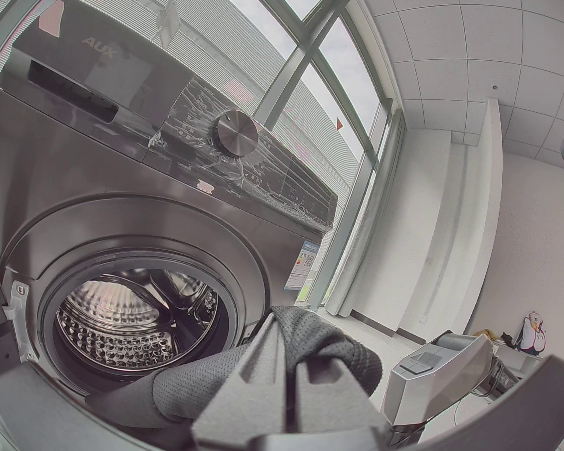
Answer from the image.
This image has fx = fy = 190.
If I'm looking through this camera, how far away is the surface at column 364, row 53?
1.413 m
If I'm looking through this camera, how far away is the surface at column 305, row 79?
1.174 m
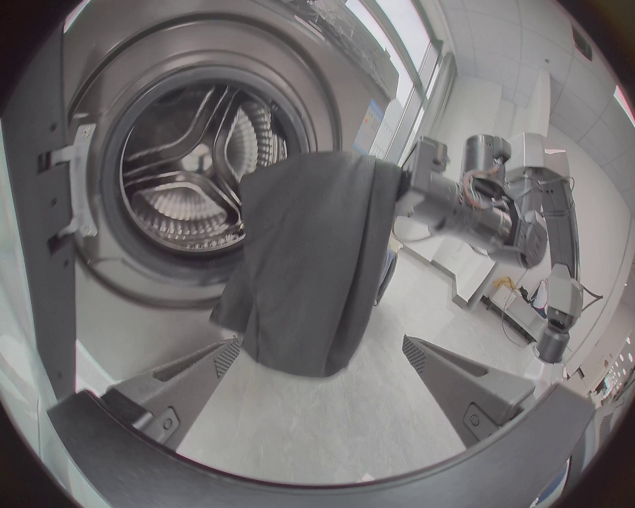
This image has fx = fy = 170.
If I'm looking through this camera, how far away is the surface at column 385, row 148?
1.718 m
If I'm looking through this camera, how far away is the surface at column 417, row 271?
1.799 m
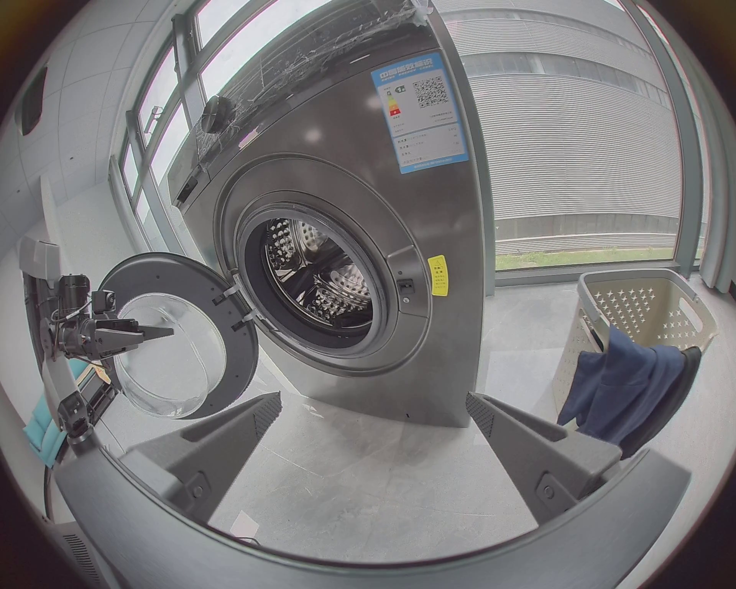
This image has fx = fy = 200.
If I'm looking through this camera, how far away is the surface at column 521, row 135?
0.573 m
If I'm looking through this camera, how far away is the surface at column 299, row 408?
0.670 m
